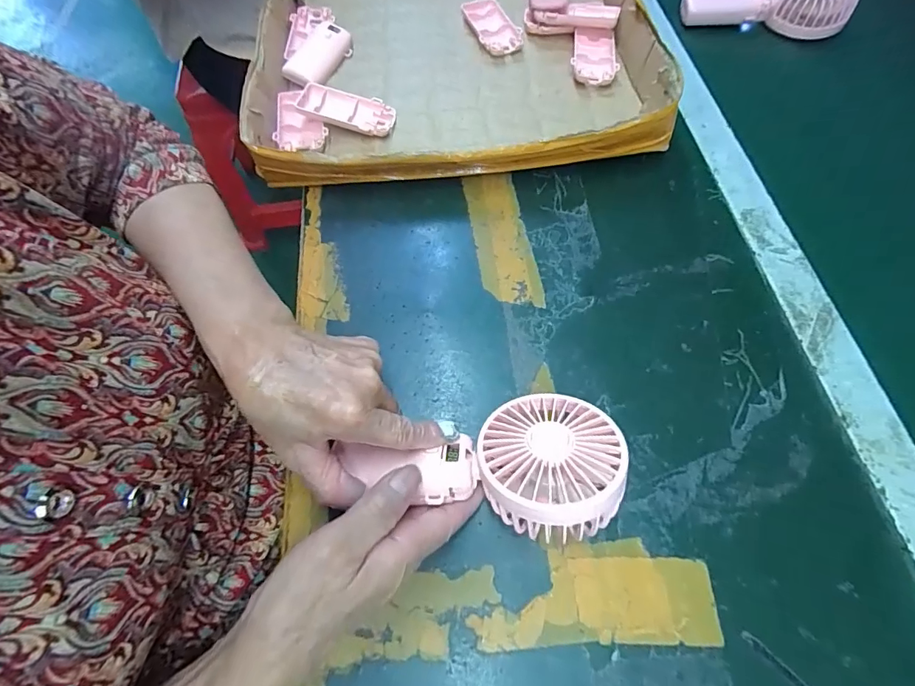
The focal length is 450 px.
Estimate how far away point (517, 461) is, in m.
0.243
